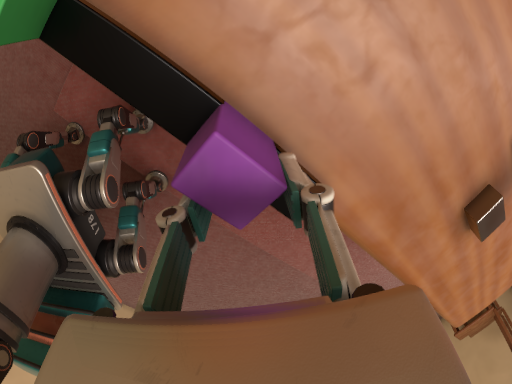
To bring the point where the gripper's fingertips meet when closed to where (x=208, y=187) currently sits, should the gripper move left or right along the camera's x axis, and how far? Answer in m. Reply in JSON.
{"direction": "left", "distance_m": 0.018}

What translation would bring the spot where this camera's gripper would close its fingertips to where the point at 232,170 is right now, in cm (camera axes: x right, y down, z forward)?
(-0.5, -0.7, -4.4)

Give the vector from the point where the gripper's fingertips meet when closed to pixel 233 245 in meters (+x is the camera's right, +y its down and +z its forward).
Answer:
(-0.105, 0.270, 1.086)

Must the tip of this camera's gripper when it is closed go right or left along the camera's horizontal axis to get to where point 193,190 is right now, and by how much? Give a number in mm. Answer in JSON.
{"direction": "left", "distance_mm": 26}

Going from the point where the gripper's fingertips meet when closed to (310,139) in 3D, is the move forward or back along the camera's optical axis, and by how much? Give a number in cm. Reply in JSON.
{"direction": "forward", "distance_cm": 1.9}

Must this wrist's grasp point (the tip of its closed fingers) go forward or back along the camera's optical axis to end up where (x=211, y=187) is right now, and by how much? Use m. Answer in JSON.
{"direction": "back", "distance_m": 0.040}

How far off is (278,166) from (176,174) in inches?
2.31

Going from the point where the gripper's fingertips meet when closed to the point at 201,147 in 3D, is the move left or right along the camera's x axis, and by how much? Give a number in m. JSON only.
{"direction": "left", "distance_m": 0.020}

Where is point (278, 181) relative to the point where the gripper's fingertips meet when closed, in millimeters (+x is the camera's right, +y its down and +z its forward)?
(18, -1, -38)

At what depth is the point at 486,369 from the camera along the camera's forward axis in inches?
57.63

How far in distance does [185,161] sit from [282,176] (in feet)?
0.176

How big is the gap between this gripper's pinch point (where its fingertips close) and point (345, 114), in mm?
93

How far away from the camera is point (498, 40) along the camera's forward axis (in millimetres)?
135

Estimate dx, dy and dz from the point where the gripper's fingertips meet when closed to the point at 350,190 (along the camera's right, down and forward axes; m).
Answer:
(0.091, 0.003, 0.049)

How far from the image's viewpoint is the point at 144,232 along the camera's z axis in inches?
26.87

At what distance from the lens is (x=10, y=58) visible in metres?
0.627

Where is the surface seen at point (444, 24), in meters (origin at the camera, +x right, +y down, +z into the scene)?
(0.151, -0.134, 0.136)

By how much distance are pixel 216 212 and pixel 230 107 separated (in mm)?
73

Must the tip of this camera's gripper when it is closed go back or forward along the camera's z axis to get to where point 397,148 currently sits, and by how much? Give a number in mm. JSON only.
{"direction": "forward", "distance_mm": 27}

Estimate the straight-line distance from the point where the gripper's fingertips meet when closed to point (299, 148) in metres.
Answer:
0.055
